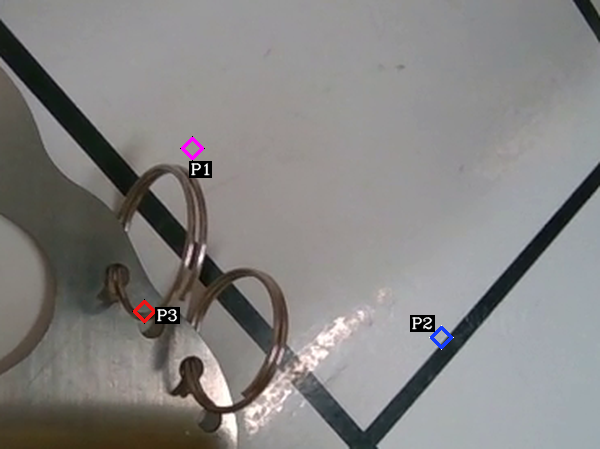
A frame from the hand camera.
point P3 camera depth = 10.2 centimeters
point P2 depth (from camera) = 12.8 centimeters
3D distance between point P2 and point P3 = 5.9 centimeters
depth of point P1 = 10.9 centimeters
